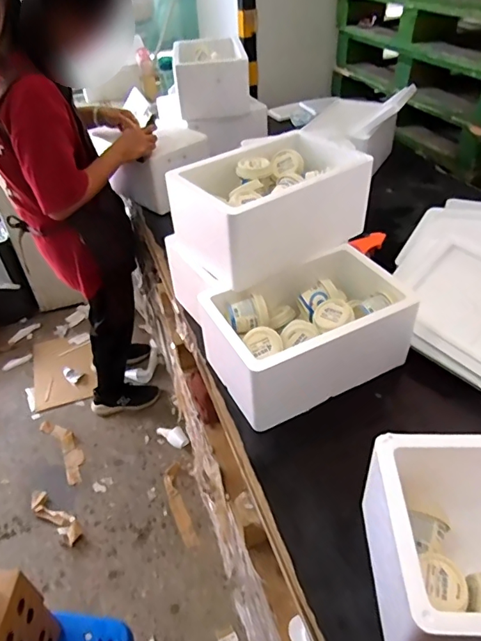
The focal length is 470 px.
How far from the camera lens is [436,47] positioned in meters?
1.57

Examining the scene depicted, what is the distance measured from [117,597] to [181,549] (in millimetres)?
220

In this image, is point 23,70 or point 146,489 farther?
point 146,489

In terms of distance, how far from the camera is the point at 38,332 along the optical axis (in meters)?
2.18

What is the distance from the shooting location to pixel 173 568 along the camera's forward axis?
4.617ft

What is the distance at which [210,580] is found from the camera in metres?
1.37

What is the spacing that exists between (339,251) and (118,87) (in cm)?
174.3

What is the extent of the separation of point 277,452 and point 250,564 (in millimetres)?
188

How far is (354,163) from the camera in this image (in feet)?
2.83

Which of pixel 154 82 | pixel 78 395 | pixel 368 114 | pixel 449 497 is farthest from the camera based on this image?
pixel 154 82

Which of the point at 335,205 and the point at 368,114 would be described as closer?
the point at 335,205

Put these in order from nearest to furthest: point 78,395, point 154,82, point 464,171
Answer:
point 464,171 < point 78,395 < point 154,82

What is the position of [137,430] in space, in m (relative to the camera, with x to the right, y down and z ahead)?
(-0.391, 0.418, 1.771)

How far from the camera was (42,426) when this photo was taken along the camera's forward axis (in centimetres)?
179.7

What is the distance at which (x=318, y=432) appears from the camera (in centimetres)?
81.3

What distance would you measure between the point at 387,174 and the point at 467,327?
2.624 feet

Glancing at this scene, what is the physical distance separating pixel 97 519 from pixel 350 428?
1073 millimetres

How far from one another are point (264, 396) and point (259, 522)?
20.1 centimetres

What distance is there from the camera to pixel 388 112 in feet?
4.29

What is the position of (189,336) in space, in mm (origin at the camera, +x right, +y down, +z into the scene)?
(-112, 35, 1014)

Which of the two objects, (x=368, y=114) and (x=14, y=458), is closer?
(x=368, y=114)

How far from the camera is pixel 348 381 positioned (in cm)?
86.9

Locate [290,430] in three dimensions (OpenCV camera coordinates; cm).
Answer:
(8.8, 19.1, 81.5)
